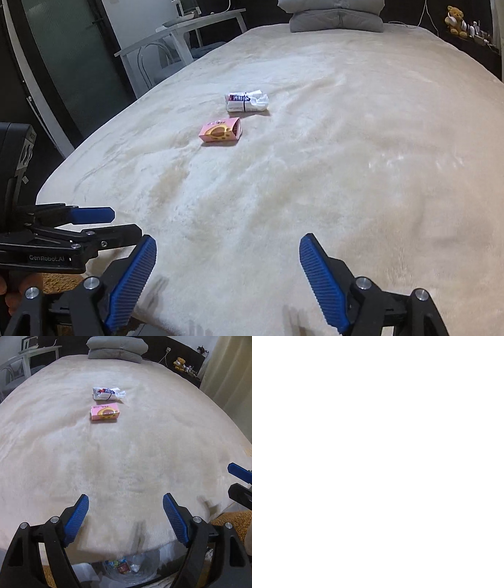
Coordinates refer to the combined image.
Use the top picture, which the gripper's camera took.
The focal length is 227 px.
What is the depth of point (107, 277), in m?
0.077
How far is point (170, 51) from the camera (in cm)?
168.7
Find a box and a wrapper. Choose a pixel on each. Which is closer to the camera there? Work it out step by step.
Box: pixel (220, 133), depth ≈ 34.3 cm
Wrapper: pixel (246, 103), depth ≈ 38.3 cm
Compare the depths: 34.3 < 38.3
Answer: box
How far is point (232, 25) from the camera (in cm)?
166.5
